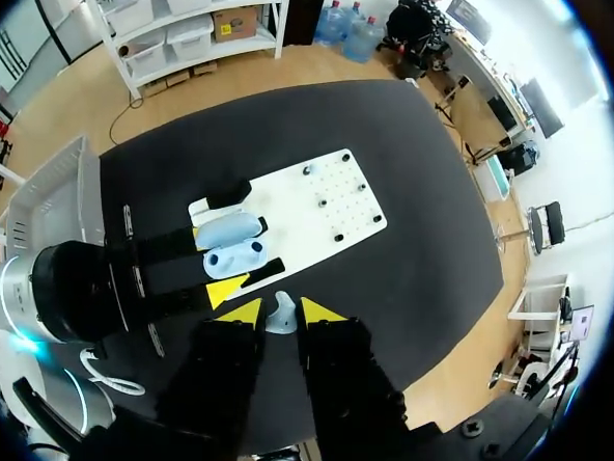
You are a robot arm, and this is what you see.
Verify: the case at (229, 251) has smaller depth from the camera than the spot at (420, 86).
yes
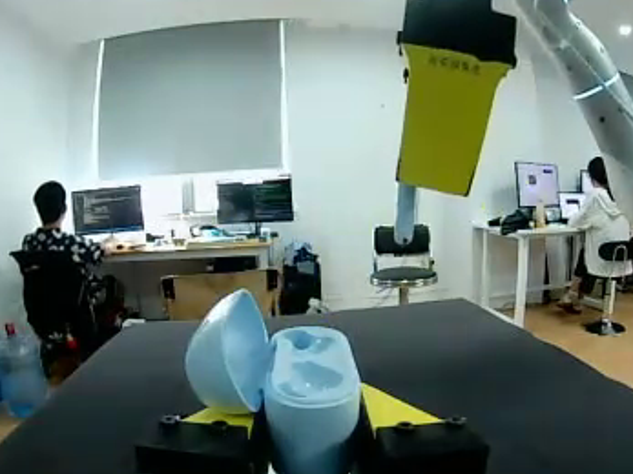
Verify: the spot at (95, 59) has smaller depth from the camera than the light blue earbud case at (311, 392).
no
